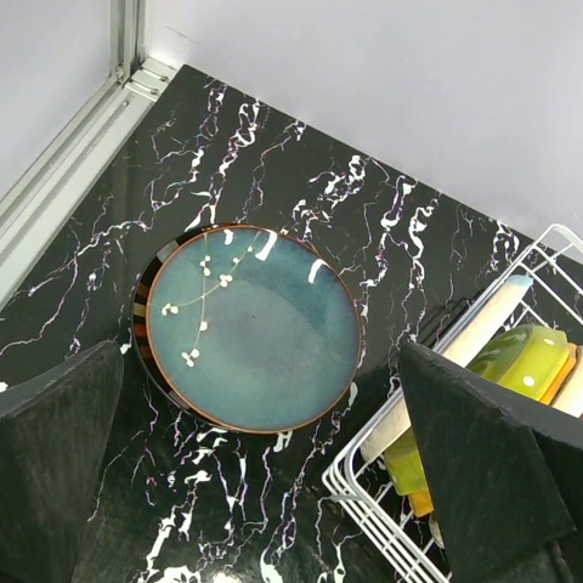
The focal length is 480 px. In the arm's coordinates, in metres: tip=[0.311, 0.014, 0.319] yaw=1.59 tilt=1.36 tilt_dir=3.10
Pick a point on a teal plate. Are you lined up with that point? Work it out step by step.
Teal plate: pixel (253, 327)
Where the gripper would land if it went straight down: (166, 477)
Error right in the picture ≈ 0.069 m
Error up in the picture ≈ 0.144 m
Picture right, in the arm's axes = (cos(yaw), sin(yaw)) = (cos(1.59), sin(1.59)) = (-0.019, 1.000)
Picture up, in the arm's axes = (-sin(yaw), cos(yaw)) = (-1.000, -0.019)
Move = error right × picture right + error up × picture up = 0.069 × (-0.019, 1.000) + 0.144 × (-1.000, -0.019) = (-0.145, 0.066) m
Goal = tip + move = (0.311, 0.014) + (-0.145, 0.066) = (0.166, 0.080) m
Distance to move = √((-0.145)² + 0.066²) = 0.159 m
Lined up (within 0.02 m)? 0.159 ≥ 0.02, so no
